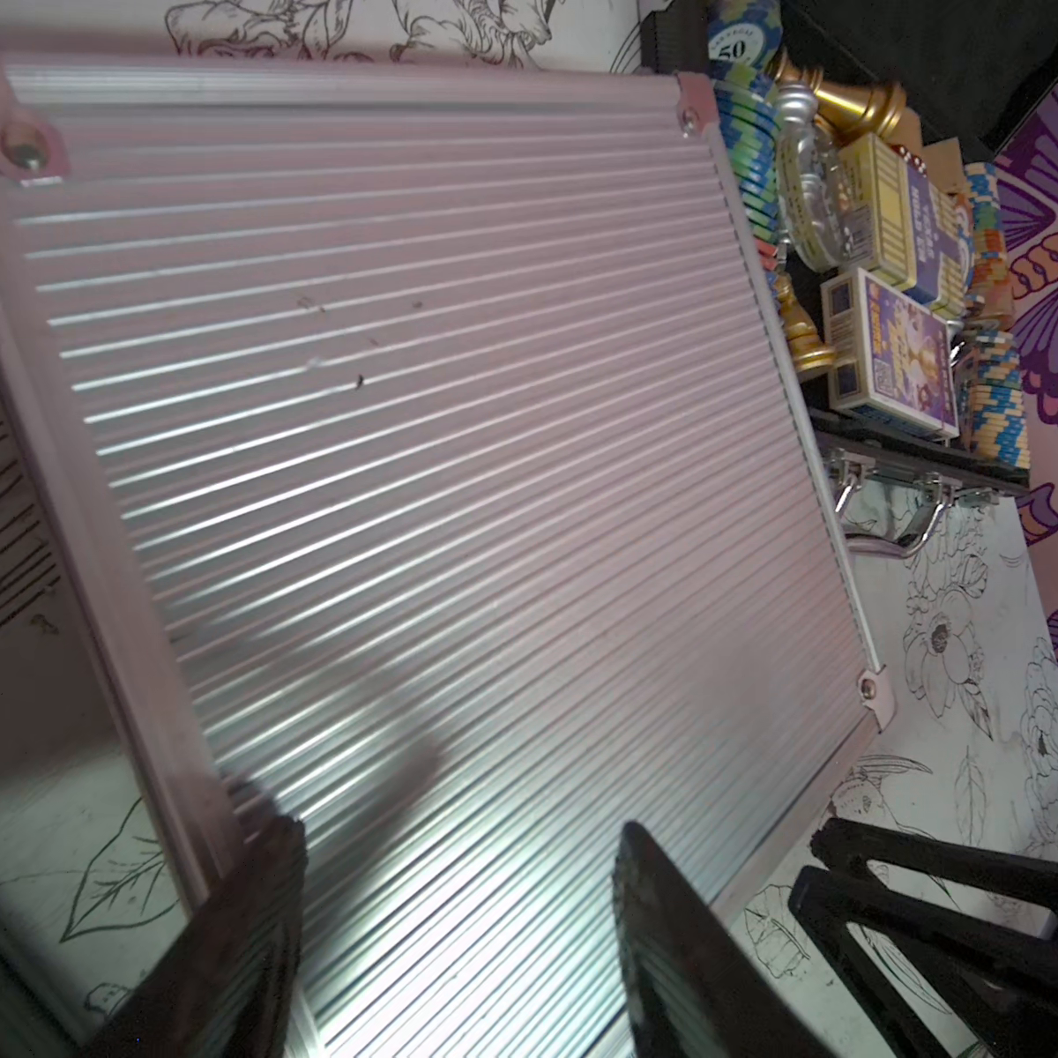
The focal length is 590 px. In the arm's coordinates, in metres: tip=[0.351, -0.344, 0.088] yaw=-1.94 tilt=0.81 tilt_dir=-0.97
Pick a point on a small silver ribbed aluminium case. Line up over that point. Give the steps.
Small silver ribbed aluminium case: pixel (377, 321)
Where the gripper would land: (423, 830)
Error right in the picture ≈ -0.010 m
Error up in the picture ≈ 0.090 m
Picture right, in the arm's axes = (cos(yaw), sin(yaw)) = (cos(-1.94), sin(-1.94)) = (-0.361, -0.933)
Picture up, in the arm's axes = (-sin(yaw), cos(yaw)) = (0.933, -0.361)
Move = error right × picture right + error up × picture up = -0.010 × (-0.361, -0.933) + 0.090 × (0.933, -0.361) = (0.088, -0.023) m
Target = tip + move = (0.351, -0.344) + (0.088, -0.023) = (0.439, -0.367) m
Length of the move = √(0.088² + (-0.023)²) = 0.091 m
Lined up already (within 0.02 m)? 0.091 ≥ 0.02, so no
